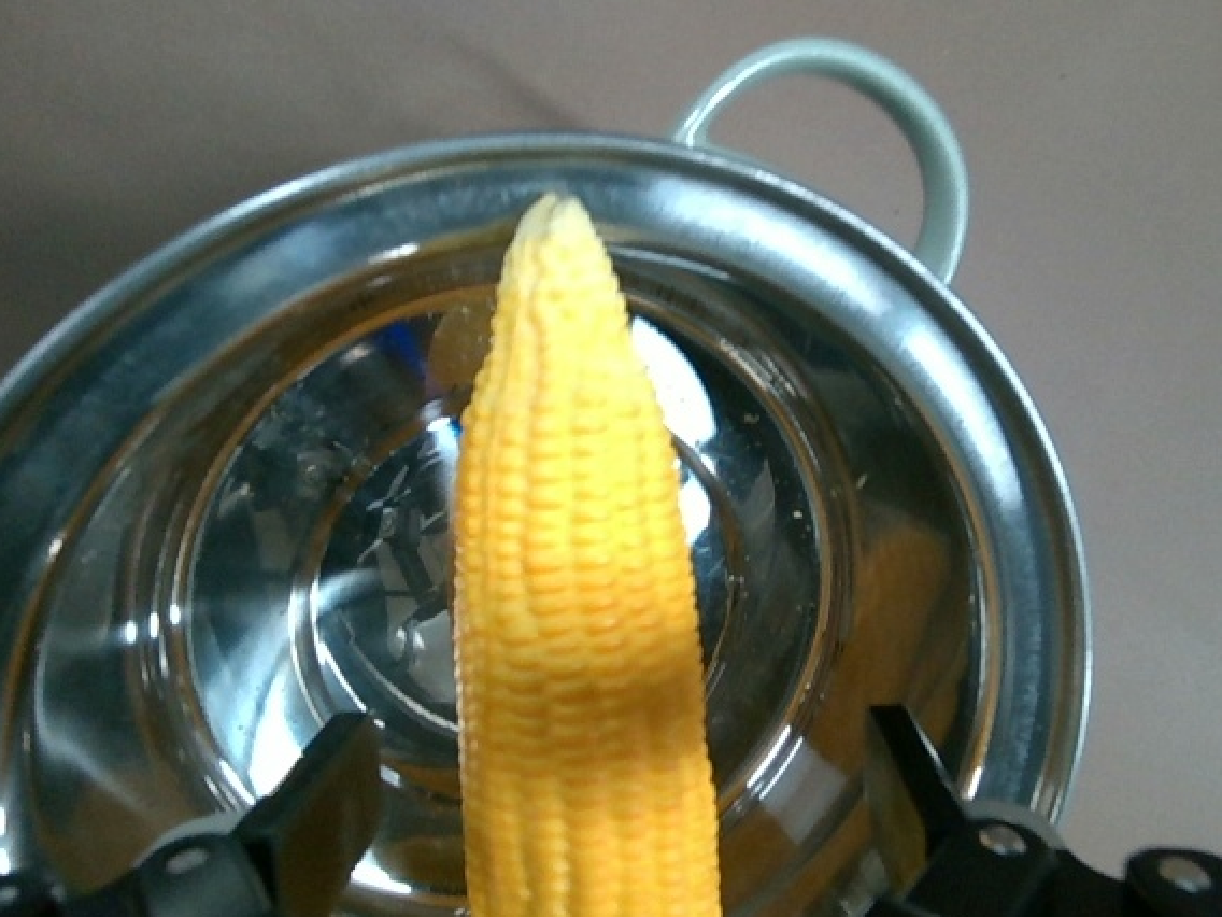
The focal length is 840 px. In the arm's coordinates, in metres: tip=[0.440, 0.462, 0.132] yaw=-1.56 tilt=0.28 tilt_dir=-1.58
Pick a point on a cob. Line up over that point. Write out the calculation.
Cob: pixel (624, 760)
Going straight down, the gripper lands at: (626, 719)
Error right in the picture ≈ -0.003 m
Error up in the picture ≈ -0.001 m
Picture right, in the arm's axes = (cos(yaw), sin(yaw)) = (cos(-1.56), sin(-1.56)) = (0.011, -1.000)
Picture up, in the arm's axes = (-sin(yaw), cos(yaw)) = (1.000, 0.011)
Move = error right × picture right + error up × picture up = -0.003 × (0.011, -1.000) + (-0.001) × (1.000, 0.011) = (-0.001, 0.003) m
New position = tip + move = (0.440, 0.462) + (-0.001, 0.003) = (0.439, 0.465) m
Length of the move = √((-0.001)² + 0.003²) = 0.003 m
Lined up to begin with (within 0.02 m)? 0.003 < 0.02, so yes
